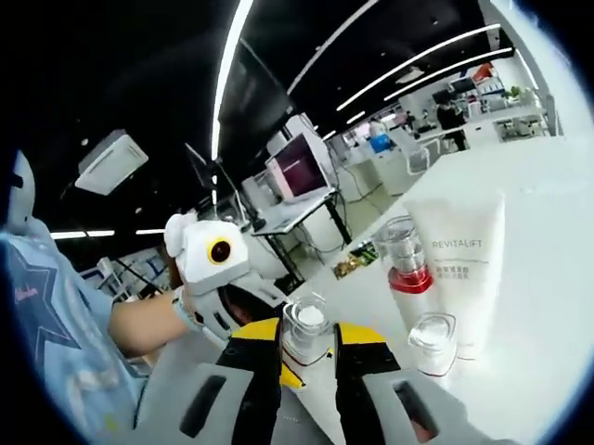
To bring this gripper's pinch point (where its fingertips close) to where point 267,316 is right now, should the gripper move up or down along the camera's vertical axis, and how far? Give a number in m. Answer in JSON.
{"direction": "down", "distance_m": 0.030}

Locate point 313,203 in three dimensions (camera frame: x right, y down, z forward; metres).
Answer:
(0.013, -0.098, 0.672)

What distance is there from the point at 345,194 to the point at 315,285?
130.51 inches

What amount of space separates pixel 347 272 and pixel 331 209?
511 millimetres

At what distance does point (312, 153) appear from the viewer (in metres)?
0.654

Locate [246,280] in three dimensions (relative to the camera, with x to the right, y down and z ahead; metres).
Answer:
(-0.070, 0.054, 0.205)

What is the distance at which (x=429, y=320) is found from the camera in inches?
3.90

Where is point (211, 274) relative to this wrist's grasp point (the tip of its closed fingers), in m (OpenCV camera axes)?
(-0.107, -0.014, 0.044)

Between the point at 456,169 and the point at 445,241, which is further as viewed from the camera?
the point at 456,169

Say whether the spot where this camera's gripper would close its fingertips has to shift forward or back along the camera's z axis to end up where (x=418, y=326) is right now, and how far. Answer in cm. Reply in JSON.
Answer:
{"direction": "back", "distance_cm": 2.7}

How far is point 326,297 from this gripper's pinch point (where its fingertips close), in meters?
0.270

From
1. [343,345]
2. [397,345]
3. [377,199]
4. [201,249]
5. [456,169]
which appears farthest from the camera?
[377,199]

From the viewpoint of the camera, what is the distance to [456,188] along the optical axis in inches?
18.37

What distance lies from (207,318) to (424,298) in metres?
0.185

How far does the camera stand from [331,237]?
6.973 ft

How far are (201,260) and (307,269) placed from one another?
2031mm

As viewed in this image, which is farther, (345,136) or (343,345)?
(345,136)

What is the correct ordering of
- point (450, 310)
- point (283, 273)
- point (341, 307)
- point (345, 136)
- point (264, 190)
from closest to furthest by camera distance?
point (450, 310) < point (341, 307) < point (283, 273) < point (345, 136) < point (264, 190)

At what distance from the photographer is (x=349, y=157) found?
3.218 metres

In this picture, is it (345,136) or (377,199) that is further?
(345,136)

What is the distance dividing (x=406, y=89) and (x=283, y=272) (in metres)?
4.642

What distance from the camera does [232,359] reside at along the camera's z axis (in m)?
0.067

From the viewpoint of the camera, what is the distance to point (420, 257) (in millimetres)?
127

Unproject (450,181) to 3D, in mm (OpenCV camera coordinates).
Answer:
(488, -176, 535)

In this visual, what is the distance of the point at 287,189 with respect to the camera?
899 mm

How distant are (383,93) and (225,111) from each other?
449.1cm

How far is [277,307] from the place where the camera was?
180mm
